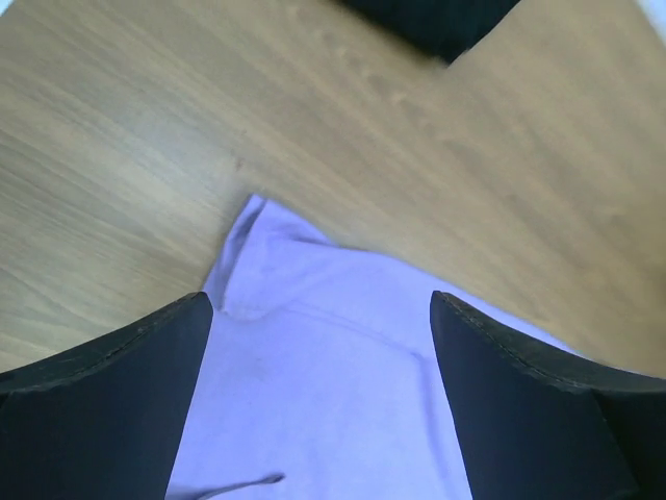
The spot at x=642, y=371 or the spot at x=95, y=253, farther from camera?
spot at x=642, y=371
Depth ordering question: the spot at x=330, y=410 in front of the spot at x=213, y=154 relative to the camera?
no
Estimate the distance between the camera and the spot at x=366, y=161. Measure in centimetres. Just the number.
36
Find the distance between the spot at x=270, y=397 and the camera. Measure in centimetres. Just the number.
34
Find the real distance, not the image one, between the spot at x=366, y=161 and the spot at x=26, y=386. Measure in centimetres. Just the number.
32
